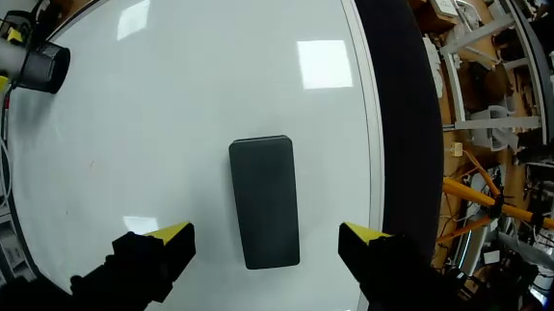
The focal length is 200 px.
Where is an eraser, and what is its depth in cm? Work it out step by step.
Position in the image: (265, 196)
Endpoints: (235, 205), (296, 200)
Apparent span = √((296 - 235)² + (205 - 200)²) = 61 px
Actual span ≈ 4.6 cm
Distance = focal length · actual span / apparent span = 200 · 4.6 / 61 = 15.1 cm
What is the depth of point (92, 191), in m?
0.20
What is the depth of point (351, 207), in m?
0.18
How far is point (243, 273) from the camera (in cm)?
19.4
